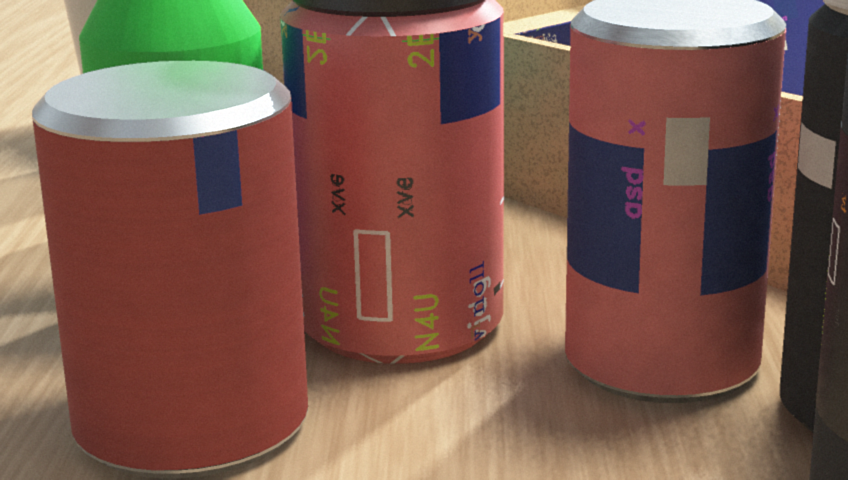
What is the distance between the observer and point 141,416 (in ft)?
1.314

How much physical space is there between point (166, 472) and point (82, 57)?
156mm

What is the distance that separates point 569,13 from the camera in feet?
3.291

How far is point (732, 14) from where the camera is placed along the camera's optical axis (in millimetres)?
424

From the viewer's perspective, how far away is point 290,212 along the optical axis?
40.8 cm

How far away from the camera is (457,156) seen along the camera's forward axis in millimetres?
454

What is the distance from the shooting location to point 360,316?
1.542ft

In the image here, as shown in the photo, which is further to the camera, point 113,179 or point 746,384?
point 746,384

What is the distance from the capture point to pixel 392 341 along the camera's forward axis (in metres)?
0.471

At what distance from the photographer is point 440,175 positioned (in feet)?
1.487

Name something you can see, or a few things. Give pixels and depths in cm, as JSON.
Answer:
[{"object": "can", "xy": [671, 193], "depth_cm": 42.0}]

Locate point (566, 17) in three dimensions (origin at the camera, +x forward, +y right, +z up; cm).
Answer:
(99.0, 10.1, 15.8)

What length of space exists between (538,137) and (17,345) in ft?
0.793

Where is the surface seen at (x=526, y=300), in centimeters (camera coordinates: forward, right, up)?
(52.9, 3.9, -2.3)

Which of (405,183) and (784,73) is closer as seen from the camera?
(405,183)

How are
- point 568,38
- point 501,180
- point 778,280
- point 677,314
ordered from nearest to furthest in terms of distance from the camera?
1. point 677,314
2. point 501,180
3. point 778,280
4. point 568,38

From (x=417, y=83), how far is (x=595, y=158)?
61mm

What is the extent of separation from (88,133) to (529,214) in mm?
281
